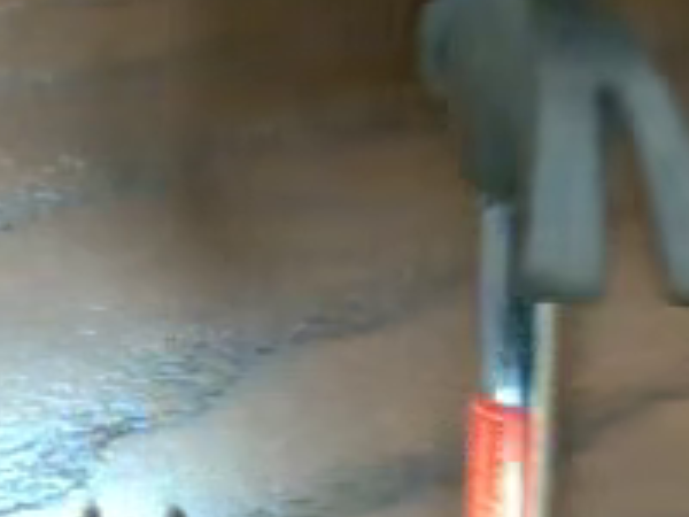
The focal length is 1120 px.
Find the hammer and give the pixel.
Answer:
(535, 339)

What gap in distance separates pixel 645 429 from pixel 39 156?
86 millimetres

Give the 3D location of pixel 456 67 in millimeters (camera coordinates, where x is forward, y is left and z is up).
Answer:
(133, -14, 23)

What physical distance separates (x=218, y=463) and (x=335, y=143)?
0.04 metres

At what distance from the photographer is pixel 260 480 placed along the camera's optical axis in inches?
5.89

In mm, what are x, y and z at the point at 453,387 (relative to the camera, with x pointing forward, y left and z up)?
(147, -14, -17)

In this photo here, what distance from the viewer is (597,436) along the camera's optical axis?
0.488ft

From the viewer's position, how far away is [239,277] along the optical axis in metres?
0.14

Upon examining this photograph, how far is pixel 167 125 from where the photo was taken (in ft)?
0.46

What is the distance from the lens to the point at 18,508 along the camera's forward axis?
150 mm

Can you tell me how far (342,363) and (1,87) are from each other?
55 millimetres

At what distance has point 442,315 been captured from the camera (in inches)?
5.72

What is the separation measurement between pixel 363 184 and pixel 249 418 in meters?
0.03

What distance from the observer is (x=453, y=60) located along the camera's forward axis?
0.440ft

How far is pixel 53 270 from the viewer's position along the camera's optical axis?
144 millimetres
